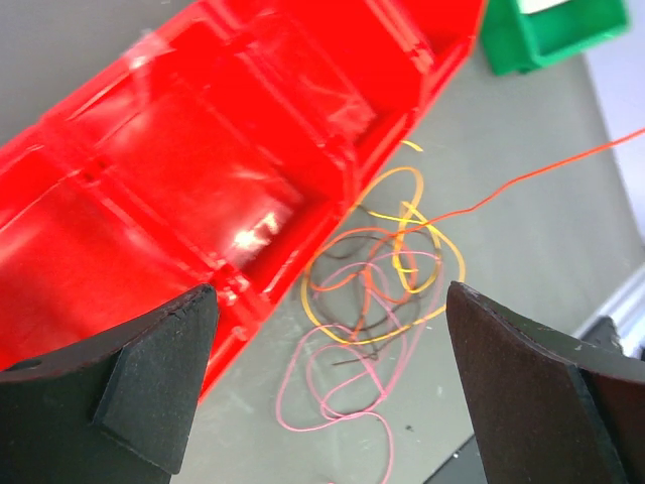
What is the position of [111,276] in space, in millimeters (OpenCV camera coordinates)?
(-152, 24, 275)

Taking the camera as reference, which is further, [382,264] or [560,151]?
[560,151]

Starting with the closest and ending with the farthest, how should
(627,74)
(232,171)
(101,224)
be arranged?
(101,224) → (232,171) → (627,74)

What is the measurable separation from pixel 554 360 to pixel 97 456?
0.298 feet

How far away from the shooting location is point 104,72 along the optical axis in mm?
213

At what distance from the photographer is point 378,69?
1.145ft

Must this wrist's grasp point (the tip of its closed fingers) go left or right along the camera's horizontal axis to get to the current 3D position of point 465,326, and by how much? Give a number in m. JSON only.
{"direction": "right", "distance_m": 0.043}

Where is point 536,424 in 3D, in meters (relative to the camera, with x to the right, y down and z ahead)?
(0.044, 0.038, 0.082)

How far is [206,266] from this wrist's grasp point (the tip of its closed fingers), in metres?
0.109

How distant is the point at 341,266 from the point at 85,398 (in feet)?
0.985

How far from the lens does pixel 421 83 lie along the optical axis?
0.333m

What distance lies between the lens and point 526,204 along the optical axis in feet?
1.642

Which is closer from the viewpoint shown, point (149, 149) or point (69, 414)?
point (69, 414)

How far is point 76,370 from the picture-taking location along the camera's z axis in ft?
0.227

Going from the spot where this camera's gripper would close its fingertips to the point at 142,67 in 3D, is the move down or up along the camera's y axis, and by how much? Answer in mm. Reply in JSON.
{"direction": "up", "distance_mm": 119}

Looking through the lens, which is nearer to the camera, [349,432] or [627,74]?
[349,432]

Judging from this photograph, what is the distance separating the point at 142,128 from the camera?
0.291 metres

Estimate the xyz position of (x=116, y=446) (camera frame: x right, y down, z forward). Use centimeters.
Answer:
(-4.4, 4.2, 8.1)

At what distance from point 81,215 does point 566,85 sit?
2.069ft

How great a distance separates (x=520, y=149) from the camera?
0.503m

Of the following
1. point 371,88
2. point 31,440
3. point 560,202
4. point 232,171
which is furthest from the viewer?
point 560,202

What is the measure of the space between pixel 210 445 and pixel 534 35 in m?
0.611

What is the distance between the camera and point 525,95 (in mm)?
516

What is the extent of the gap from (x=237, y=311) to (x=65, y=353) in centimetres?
16.6

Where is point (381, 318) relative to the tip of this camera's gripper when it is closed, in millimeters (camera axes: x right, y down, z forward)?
(51, 54, 233)

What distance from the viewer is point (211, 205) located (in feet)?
1.023

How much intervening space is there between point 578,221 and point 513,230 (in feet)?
0.474
